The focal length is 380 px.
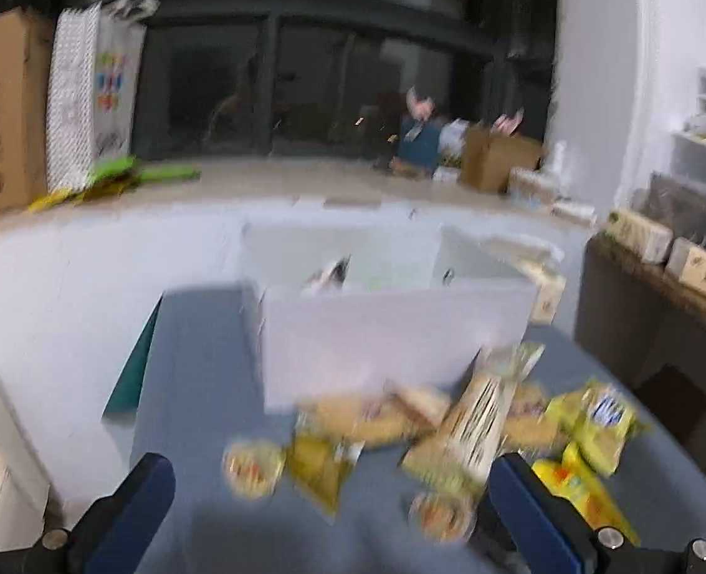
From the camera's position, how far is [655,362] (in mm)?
1089

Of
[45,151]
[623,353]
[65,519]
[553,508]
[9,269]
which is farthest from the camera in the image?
[623,353]

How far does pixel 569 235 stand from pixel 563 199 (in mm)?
165

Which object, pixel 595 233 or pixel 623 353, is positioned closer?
pixel 595 233

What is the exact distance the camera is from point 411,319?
0.34m

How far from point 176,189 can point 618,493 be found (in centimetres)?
72.4

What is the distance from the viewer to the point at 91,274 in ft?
1.57

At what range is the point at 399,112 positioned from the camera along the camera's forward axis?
108.3cm

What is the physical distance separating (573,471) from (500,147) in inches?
29.72

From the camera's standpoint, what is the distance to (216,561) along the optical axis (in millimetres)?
190

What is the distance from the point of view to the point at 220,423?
306 millimetres

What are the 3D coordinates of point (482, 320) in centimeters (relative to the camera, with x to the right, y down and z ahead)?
(13.0, 3.1, 36.9)

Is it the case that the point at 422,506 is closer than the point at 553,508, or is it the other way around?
the point at 553,508

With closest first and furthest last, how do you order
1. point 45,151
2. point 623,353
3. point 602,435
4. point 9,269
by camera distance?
point 602,435, point 9,269, point 45,151, point 623,353

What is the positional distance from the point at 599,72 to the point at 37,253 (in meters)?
1.24

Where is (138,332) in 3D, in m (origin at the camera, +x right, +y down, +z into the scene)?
(-0.340, 0.062, 0.540)

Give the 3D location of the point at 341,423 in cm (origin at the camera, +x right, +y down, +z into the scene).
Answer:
(-0.8, 10.3, 27.8)

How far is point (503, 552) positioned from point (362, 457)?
14.0 centimetres

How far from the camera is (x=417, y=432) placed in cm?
29.3

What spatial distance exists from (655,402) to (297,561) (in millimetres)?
1465

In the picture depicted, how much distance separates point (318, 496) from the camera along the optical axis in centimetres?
24.8

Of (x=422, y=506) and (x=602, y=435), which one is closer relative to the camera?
(x=422, y=506)

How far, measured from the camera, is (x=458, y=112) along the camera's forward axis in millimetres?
1135
